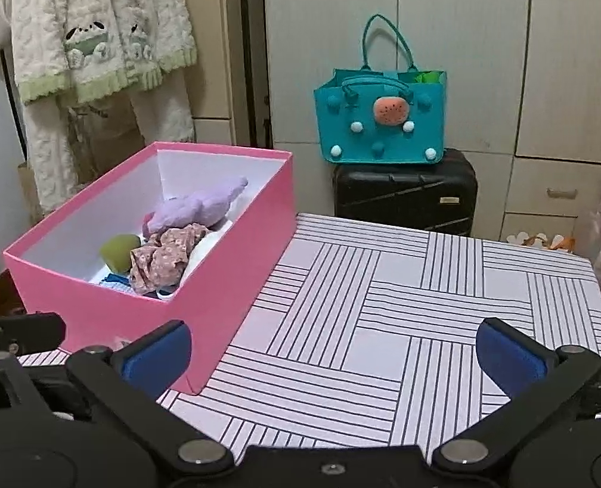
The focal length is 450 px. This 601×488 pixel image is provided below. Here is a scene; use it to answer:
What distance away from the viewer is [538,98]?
1.010m

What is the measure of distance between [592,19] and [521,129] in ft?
1.226

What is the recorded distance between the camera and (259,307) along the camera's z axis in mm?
449

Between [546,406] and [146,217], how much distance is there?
53.6 centimetres

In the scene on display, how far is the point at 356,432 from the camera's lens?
31.8cm

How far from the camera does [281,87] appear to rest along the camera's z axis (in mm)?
1143

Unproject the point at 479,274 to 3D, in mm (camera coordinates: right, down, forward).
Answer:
(201, 36, 471)

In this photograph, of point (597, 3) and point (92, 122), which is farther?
point (92, 122)

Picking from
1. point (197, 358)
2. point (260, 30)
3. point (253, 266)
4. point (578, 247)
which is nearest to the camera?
point (197, 358)

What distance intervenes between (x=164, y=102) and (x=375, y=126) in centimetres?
66.8

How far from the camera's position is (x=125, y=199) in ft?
1.700

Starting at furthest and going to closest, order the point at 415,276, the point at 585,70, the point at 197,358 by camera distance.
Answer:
the point at 585,70, the point at 415,276, the point at 197,358

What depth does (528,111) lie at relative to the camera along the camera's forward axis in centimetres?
103.5

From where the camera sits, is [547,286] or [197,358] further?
[547,286]

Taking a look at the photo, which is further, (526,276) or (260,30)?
(260,30)

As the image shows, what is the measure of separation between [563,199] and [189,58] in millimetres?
1150

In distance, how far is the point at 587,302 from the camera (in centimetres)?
41.4

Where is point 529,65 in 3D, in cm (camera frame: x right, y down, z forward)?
(58.4, -45.9, 96.9)

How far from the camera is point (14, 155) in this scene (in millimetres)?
1360

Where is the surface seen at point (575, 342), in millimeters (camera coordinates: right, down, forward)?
(268, 101, 371)

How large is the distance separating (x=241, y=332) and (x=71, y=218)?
0.219 m

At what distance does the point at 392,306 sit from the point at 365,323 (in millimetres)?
37

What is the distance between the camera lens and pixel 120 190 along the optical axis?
50.7cm
